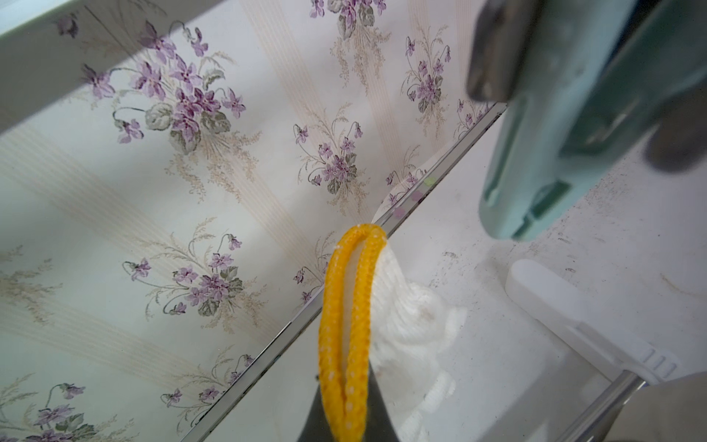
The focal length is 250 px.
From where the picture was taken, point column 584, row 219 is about 31.8 centimetres away.
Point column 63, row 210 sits 21.5 centimetres from the camera.
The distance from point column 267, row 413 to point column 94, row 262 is 25.0 centimetres.
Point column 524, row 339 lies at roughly 26.4 centimetres from the camera.
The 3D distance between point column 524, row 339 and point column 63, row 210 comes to 45.6 centimetres.
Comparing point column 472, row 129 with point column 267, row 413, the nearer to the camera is point column 267, row 413.
